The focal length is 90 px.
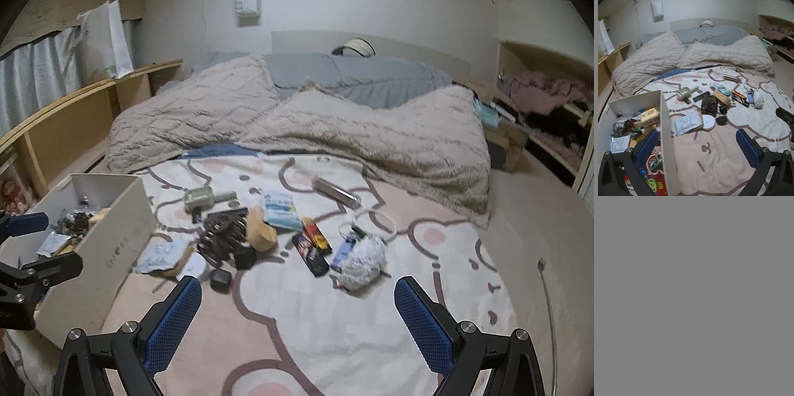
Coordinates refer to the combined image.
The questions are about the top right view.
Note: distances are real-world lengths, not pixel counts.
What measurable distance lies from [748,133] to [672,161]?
245 millimetres

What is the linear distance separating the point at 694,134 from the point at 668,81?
0.335 meters

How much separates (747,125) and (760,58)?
1.512 feet

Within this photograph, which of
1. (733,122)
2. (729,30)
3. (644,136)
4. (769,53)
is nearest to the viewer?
(644,136)

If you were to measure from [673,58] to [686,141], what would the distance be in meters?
0.575

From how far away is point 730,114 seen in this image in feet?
1.038

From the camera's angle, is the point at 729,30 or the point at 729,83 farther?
the point at 729,30

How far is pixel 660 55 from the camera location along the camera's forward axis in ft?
1.954

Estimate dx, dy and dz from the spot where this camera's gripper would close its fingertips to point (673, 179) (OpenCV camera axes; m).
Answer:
(-0.049, 0.131, 0.010)

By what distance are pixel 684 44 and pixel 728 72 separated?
1.718 feet

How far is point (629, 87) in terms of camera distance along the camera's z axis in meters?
0.431

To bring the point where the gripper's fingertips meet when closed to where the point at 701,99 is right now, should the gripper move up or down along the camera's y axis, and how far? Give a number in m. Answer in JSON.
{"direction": "up", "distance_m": 0.037}

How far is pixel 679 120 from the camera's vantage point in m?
0.316

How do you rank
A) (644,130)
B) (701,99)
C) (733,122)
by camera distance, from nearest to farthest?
(644,130) < (733,122) < (701,99)

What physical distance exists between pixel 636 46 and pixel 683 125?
946 millimetres

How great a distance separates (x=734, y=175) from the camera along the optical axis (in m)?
0.164

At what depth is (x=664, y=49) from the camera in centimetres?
61.9

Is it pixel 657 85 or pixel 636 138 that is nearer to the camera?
pixel 636 138

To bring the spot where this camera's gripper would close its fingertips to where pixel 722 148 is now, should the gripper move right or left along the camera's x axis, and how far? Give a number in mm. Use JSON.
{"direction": "right", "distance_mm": 76}

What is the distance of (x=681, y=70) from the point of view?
0.558m

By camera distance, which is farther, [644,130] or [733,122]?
[733,122]

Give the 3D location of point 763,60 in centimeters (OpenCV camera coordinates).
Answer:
(43.2, -25.0, 44.7)

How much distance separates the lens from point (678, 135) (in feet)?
0.927

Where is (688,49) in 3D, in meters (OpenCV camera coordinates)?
(-0.060, -0.407, 0.699)

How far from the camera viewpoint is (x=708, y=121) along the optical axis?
11.69 inches

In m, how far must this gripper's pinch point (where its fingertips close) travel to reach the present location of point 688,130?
0.167

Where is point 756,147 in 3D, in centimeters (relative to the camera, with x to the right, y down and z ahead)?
(5.7, 4.5, 6.4)
